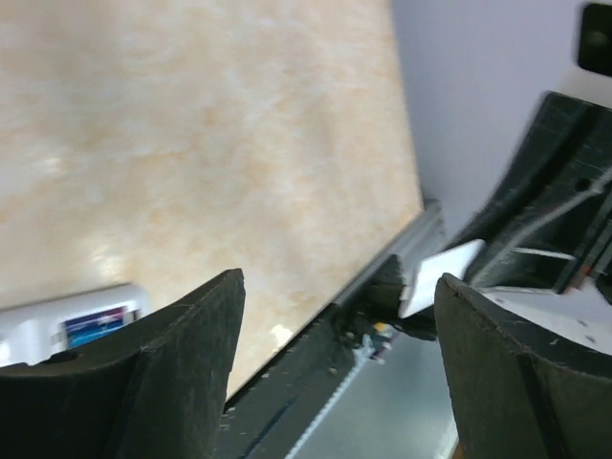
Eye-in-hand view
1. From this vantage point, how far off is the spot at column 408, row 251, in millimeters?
Approx. 750 millimeters.
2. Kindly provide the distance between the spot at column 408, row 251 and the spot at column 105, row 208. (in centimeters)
Approx. 54.1 centimeters.
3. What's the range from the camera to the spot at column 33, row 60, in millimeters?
Approx. 299 millimeters.
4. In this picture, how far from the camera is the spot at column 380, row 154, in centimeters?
Approx. 66.5 centimeters.
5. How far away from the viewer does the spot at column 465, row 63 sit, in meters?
Approx. 0.700 meters.
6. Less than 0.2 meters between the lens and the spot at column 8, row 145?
No.
